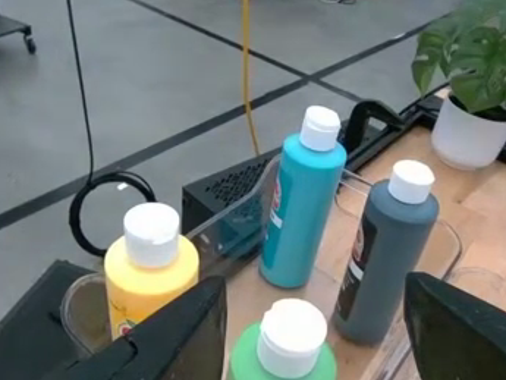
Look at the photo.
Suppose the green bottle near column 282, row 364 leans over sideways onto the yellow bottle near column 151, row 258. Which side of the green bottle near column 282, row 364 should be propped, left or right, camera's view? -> left
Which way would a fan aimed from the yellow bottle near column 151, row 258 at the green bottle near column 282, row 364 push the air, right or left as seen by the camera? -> right
